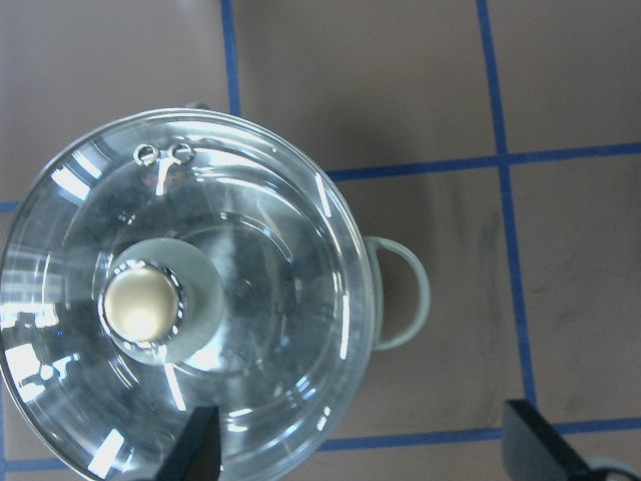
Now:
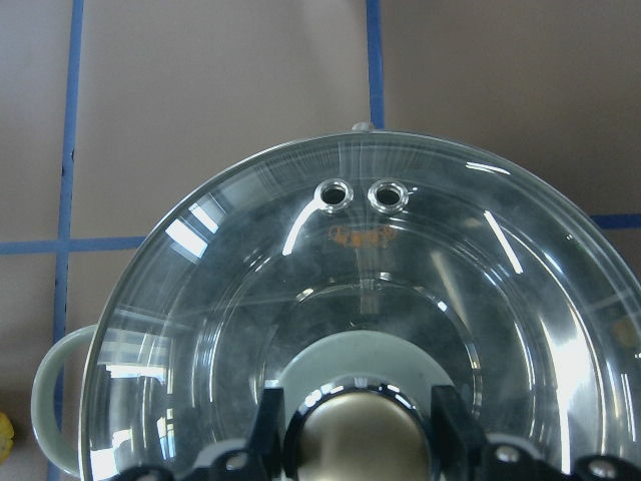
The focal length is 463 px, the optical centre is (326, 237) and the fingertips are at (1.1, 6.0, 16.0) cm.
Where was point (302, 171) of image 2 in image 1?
[126, 141]
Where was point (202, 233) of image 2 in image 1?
[65, 191]
